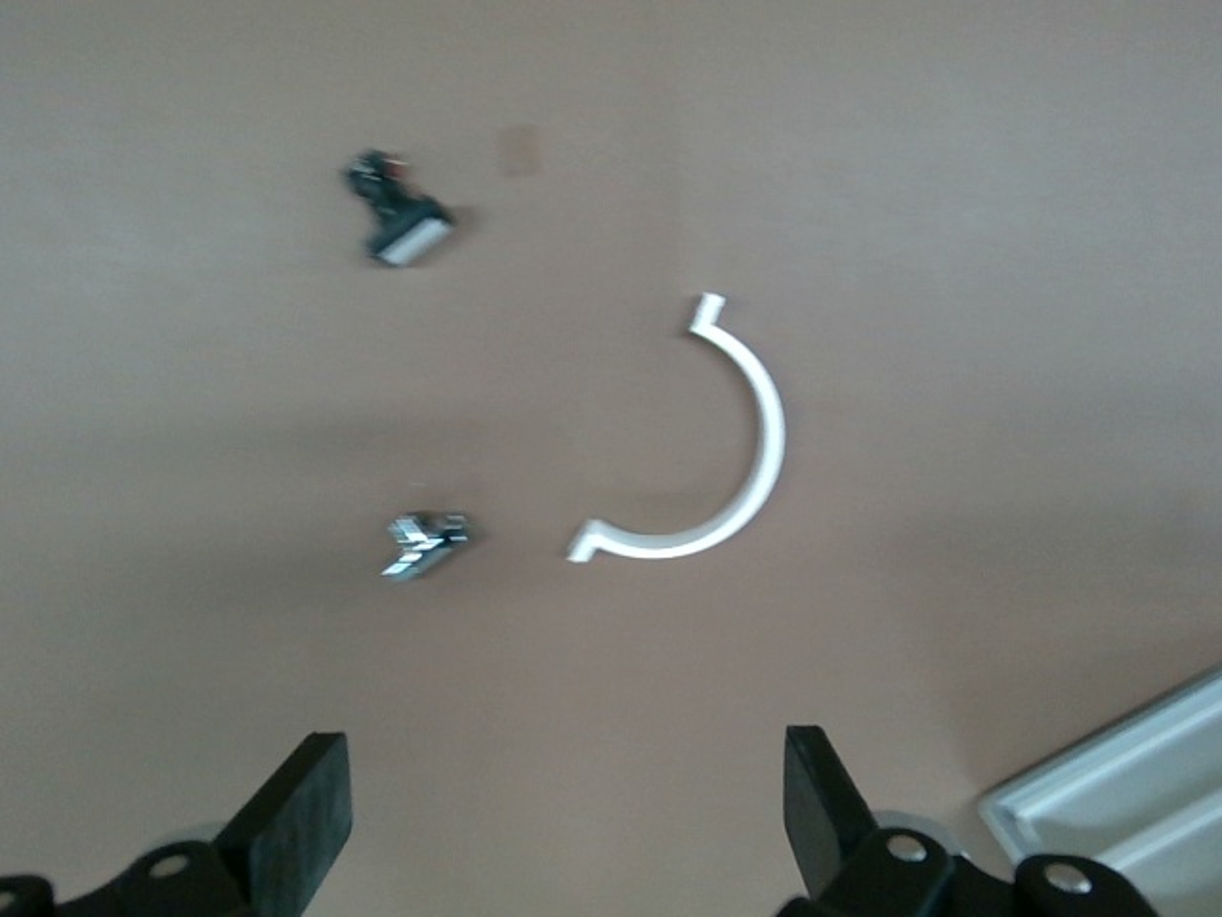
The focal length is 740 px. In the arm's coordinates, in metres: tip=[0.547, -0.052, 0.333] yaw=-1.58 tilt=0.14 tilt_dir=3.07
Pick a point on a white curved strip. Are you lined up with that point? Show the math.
White curved strip: at (600, 535)
Spot straight below the gripper: (605, 443)
Offset right in the picture ≈ -0.004 m
Offset up in the picture ≈ -0.060 m
Picture right, in the arm's axes = (cos(yaw), sin(yaw)) = (cos(-1.58), sin(-1.58)) = (-0.009, -1.000)
Picture up, in the arm's axes = (-sin(yaw), cos(yaw)) = (1.000, -0.009)
Move = offset right * picture right + offset up * picture up = -0.004 * (-0.009, -1.000) + (-0.060) * (1.000, -0.009) = (-0.060, 0.005) m
Target = tip + move = (0.547, -0.052) + (-0.060, 0.005) = (0.487, -0.047) m
Distance to move = sqrt((-0.060)^2 + 0.005^2) = 0.060 m
Lined up (within 0.02 m)? 0.060 >= 0.02, so no
